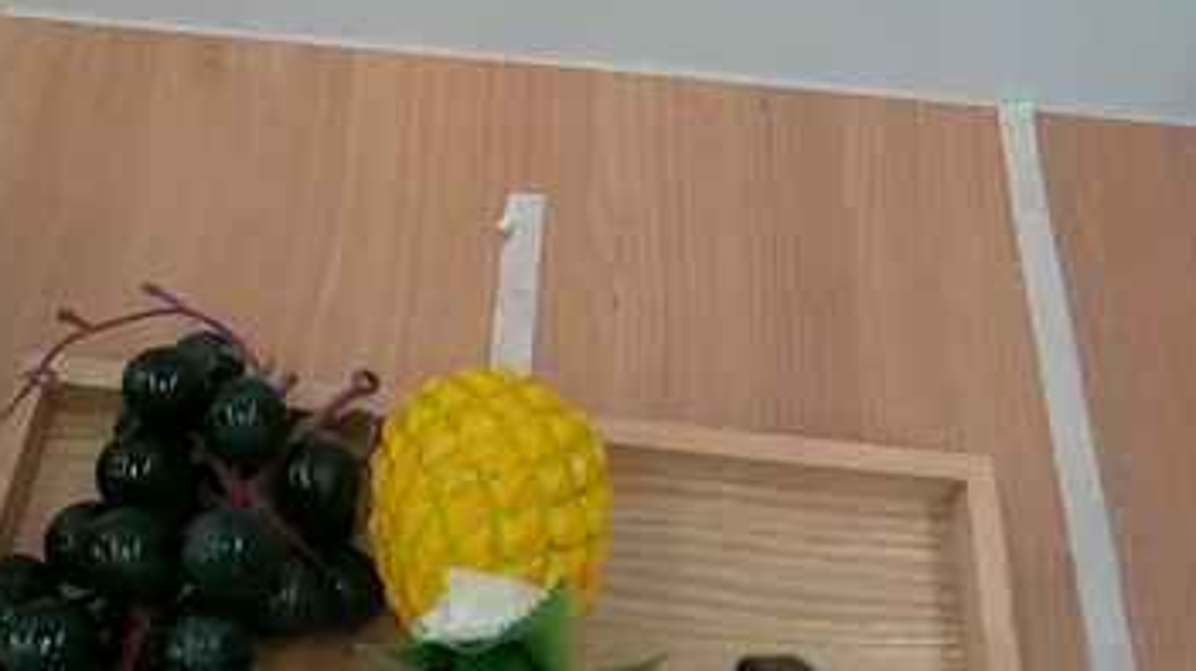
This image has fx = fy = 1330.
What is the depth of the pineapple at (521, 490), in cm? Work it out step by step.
Actual size ≈ 5.6 cm
Edges: (370, 502), (611, 483)
Size in pixels = √((611 − 370)² + (502 − 483)²) = 242 px
Depth = focal length × actual size / size in pixels = 1330 × 5.6 / 242 = 30.8 cm
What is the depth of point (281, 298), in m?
0.398
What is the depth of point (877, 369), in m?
0.393
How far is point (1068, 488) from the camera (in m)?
0.374
